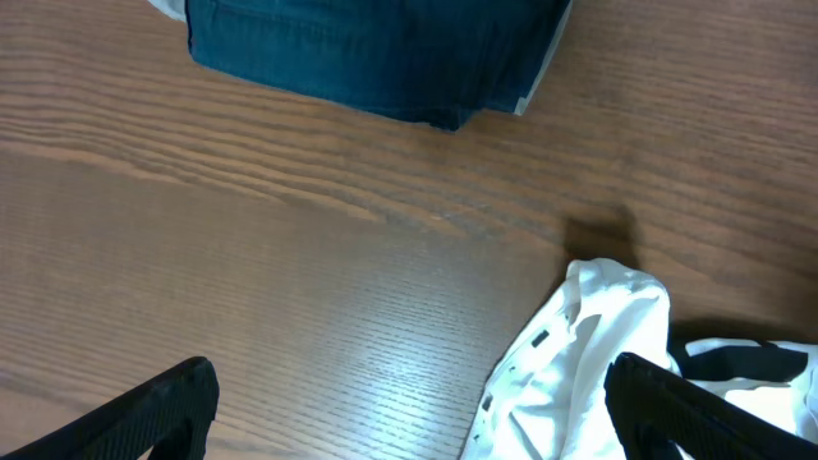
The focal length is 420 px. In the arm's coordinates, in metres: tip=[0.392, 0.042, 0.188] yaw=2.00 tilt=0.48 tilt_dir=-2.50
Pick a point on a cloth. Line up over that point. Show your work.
Cloth: at (424, 61)
Where the gripper would land: (441, 283)
Gap right in the picture ~ -0.007 m
Gap up in the picture ~ 0.129 m
Picture right, in the arm's axes = (cos(yaw), sin(yaw)) = (cos(2.00), sin(2.00)) = (-0.416, 0.909)
Picture up, in the arm's axes = (-sin(yaw), cos(yaw)) = (-0.909, -0.416)
Move = gap right * picture right + gap up * picture up = -0.007 * (-0.416, 0.909) + 0.129 * (-0.909, -0.416) = (-0.114, -0.060) m
Target = tip + move = (0.392, 0.042) + (-0.114, -0.060) = (0.278, -0.018) m
Length of the move = sqrt((-0.114)**2 + (-0.060)**2) = 0.129 m
Lined up already (within 0.02 m)? 0.129 >= 0.02, so no
